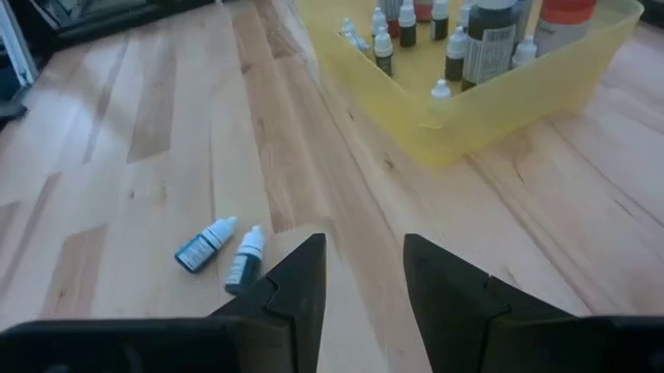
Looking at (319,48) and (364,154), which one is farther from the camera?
(319,48)

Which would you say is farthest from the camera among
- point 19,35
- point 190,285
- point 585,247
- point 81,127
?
point 19,35

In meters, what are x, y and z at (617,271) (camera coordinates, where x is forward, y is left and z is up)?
(0.186, -0.158, -0.047)

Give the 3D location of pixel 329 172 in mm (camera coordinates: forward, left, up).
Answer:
(278, 4, 13)

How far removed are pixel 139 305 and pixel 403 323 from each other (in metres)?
0.176

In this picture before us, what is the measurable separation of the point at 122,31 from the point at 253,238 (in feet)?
1.937

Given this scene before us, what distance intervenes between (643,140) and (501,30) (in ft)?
0.425

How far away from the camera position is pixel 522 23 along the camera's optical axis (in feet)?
0.841

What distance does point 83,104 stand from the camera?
444 millimetres

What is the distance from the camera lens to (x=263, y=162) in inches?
11.86

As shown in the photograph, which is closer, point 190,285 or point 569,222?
point 569,222

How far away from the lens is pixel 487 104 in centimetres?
22.8

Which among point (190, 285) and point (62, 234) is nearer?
point (190, 285)

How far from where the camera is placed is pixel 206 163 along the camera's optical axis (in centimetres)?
31.5

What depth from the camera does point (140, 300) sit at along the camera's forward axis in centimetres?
23.1

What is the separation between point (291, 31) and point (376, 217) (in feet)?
1.134

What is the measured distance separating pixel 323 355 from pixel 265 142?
200 millimetres

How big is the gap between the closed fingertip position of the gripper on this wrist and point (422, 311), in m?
0.028

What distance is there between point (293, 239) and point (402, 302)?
87mm

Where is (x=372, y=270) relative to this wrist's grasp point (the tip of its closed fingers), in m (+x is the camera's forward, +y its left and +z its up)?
(0.105, -0.014, -0.034)

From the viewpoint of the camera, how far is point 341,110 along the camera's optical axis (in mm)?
330

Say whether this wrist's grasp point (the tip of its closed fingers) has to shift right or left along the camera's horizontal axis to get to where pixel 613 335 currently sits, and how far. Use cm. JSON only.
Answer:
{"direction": "right", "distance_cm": 1.9}

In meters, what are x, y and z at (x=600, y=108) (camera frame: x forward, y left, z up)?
(0.270, -0.215, 0.065)

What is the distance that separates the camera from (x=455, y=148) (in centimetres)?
25.2

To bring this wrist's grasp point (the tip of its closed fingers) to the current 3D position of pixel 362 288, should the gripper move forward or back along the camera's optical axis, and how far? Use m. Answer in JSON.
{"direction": "forward", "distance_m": 0.099}

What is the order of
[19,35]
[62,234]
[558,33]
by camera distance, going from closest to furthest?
[558,33], [62,234], [19,35]

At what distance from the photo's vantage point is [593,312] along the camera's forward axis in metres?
0.176
